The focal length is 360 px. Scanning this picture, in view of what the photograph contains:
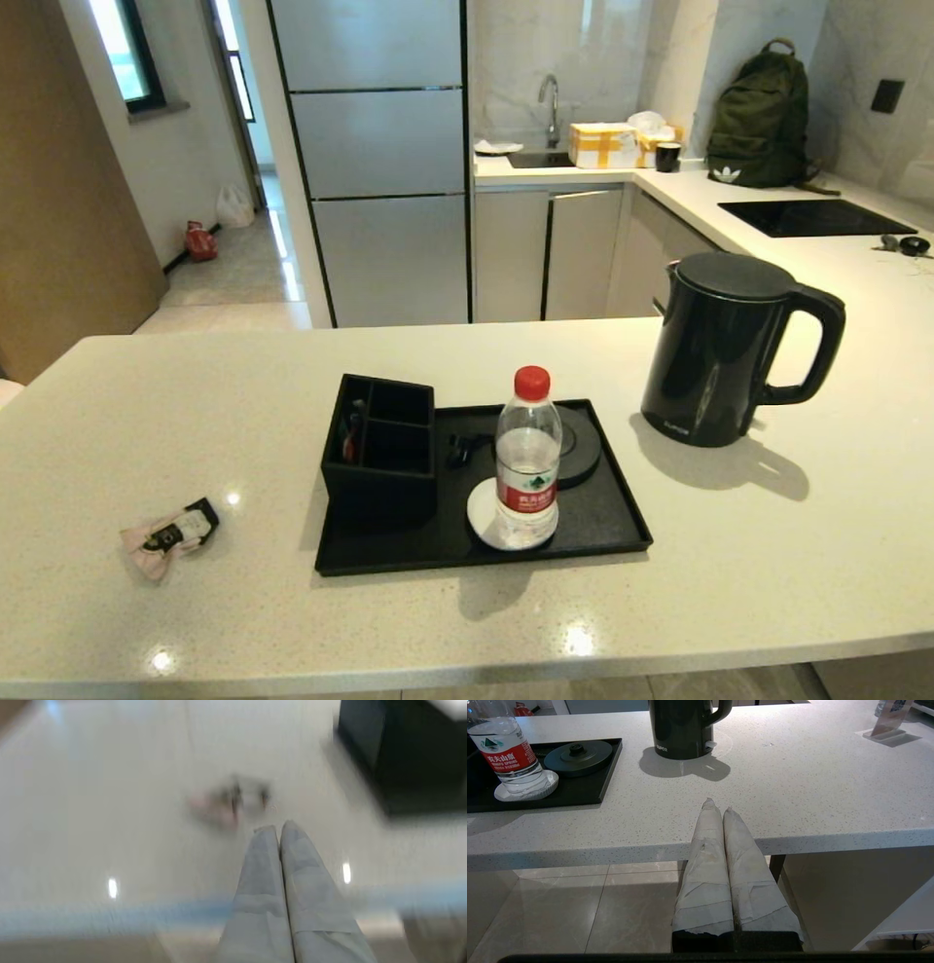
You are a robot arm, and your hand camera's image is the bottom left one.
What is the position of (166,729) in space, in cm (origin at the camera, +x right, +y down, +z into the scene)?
(-11.1, -17.0, 61.7)

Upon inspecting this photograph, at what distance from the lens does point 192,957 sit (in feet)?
4.135

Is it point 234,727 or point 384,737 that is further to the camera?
point 234,727

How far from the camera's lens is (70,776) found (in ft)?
1.642

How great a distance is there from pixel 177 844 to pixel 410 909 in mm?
236

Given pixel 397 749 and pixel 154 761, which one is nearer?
pixel 397 749

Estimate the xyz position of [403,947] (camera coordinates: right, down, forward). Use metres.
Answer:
(0.604, 0.410, 1.220)

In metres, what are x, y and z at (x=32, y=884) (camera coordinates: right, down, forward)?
(-0.188, 0.049, 0.339)

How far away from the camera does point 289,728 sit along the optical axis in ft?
1.957

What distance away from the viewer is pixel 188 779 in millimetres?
479

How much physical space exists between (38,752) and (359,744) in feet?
1.555

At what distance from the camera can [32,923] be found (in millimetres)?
318

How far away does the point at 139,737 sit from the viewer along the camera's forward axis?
592 mm

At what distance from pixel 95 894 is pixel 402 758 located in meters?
0.357

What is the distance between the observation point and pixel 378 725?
0.406 metres

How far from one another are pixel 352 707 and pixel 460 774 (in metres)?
0.160

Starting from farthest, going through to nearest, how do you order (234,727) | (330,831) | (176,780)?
(234,727), (176,780), (330,831)

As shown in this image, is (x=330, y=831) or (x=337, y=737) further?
(x=337, y=737)

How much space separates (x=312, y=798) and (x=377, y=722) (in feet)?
0.359

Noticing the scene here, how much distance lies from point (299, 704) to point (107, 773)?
0.375m

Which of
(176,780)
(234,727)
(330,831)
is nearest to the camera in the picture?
(330,831)

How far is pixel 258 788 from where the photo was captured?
1.490ft

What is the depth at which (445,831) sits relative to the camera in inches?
14.63
